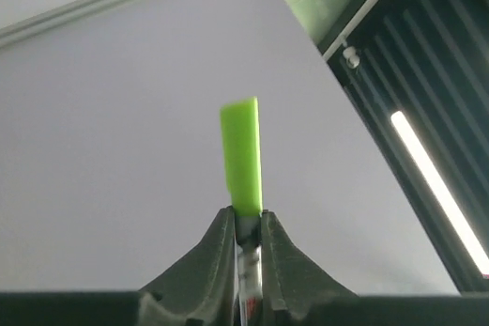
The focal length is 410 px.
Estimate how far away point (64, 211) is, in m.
0.816
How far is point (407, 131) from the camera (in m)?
2.634
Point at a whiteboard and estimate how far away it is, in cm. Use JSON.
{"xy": [42, 153], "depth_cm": 82.9}
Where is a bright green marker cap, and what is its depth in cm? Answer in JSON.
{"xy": [238, 112], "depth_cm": 13.3}
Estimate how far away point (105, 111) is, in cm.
87.3
